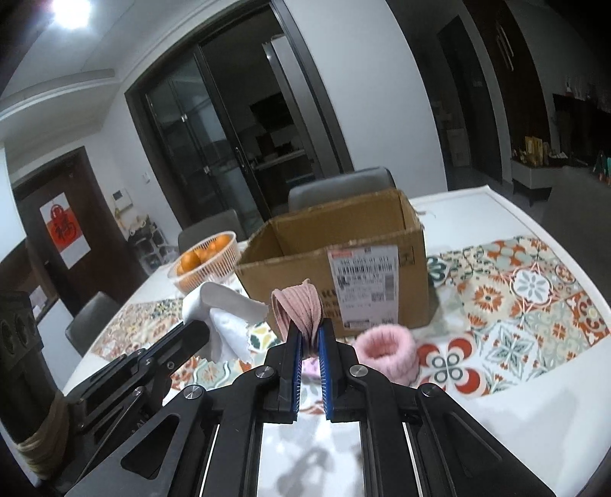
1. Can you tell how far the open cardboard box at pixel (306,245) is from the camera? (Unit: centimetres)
It's roughly 41.8 centimetres from the lens.
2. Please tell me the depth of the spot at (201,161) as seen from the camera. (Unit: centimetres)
Close to 165.6 centimetres.
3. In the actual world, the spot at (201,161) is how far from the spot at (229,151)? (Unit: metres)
Somewhere around 0.288 metres.
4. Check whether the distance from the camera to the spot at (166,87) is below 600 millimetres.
No
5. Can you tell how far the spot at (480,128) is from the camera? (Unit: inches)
The spot at (480,128) sits about 79.2 inches away.
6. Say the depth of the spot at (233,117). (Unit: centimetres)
I'd estimate 313.2 centimetres.
